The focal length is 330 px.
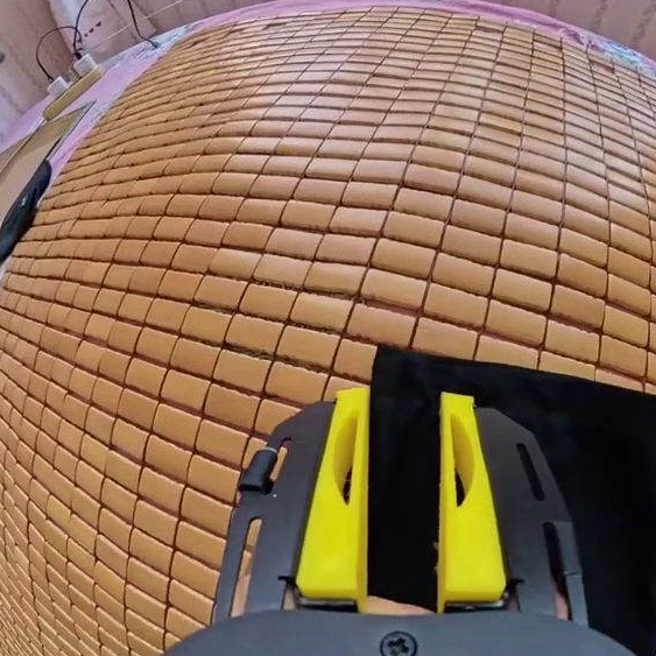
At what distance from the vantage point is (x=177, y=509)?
0.178m

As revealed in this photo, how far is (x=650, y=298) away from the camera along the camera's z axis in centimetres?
15.1

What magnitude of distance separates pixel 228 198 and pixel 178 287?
8.0 cm

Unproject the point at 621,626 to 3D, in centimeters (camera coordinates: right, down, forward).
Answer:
(17.0, 17.9, 8.5)

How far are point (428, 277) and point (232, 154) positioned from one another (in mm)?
216

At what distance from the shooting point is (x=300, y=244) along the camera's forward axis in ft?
0.724

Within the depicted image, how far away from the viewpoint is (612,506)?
0.116 m

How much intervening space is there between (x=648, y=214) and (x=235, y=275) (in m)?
0.318

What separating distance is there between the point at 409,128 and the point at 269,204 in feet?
0.420

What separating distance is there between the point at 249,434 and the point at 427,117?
27.9 cm

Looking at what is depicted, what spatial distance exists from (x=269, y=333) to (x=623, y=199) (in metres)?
0.284

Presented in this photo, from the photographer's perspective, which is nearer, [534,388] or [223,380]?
[534,388]

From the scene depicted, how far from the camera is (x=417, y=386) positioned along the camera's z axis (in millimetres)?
167

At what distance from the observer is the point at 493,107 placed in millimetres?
242

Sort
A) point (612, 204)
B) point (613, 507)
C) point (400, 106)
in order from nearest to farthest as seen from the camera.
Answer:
point (613, 507) → point (612, 204) → point (400, 106)

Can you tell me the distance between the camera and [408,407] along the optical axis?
0.165 m

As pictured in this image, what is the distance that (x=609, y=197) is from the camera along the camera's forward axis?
0.607 feet

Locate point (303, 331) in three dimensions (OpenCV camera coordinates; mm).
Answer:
(-14, 2, 196)

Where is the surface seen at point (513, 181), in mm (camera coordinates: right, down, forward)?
(127, -114, 206)

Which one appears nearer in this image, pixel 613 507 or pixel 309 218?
pixel 613 507

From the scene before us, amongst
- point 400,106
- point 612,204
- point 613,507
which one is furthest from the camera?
point 400,106

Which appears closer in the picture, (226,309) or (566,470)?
(566,470)

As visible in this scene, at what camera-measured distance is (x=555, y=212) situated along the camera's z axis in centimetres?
18.9
